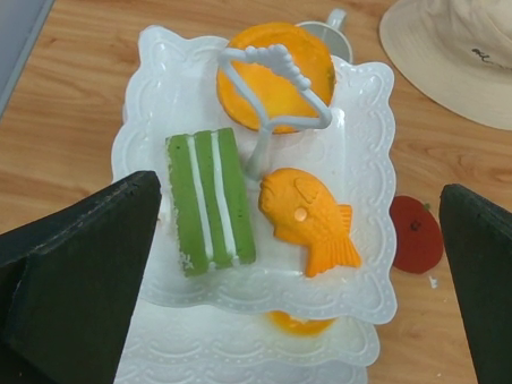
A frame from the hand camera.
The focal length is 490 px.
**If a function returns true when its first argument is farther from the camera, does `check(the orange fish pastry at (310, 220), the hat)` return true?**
no

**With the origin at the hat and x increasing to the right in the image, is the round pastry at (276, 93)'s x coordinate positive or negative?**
negative

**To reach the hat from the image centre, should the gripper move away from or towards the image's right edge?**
towards

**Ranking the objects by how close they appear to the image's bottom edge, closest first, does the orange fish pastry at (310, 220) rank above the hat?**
yes

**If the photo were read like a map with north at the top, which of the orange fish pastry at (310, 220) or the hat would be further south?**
the orange fish pastry

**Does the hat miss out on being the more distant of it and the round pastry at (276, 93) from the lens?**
no

